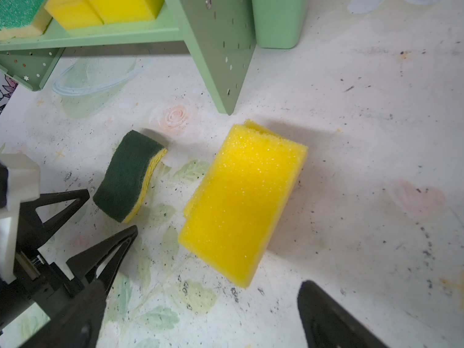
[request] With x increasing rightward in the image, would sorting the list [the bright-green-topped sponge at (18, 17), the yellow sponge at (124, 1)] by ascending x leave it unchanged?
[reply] yes
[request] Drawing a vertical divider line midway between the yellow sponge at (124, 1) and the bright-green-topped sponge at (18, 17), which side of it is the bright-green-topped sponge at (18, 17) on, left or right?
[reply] left
